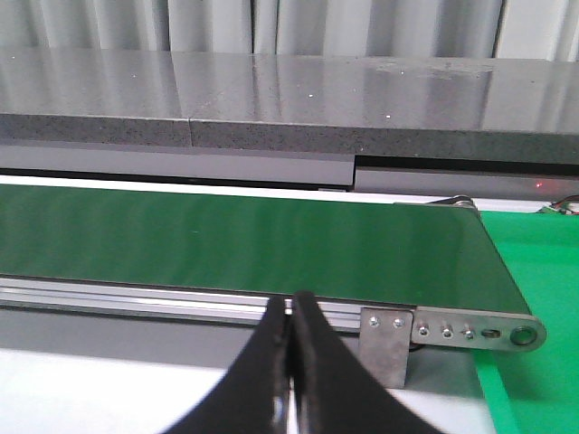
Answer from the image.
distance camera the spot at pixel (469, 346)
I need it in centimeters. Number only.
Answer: 29.3
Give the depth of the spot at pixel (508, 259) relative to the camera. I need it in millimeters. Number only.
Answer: 467
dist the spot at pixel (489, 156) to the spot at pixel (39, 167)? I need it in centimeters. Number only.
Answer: 63.1
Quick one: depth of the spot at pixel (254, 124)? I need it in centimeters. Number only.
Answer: 59.0
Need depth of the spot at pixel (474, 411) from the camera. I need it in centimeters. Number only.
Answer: 30.6
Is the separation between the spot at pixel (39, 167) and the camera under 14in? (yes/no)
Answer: no
